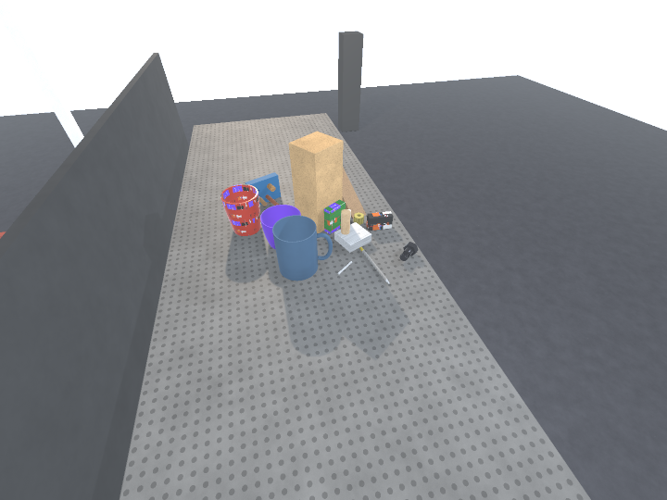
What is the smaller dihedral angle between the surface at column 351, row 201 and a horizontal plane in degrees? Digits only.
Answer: 32
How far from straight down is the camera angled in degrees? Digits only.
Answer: 48
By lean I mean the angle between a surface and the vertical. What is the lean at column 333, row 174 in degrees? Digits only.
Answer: 0
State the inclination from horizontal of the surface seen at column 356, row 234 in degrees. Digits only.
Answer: 0
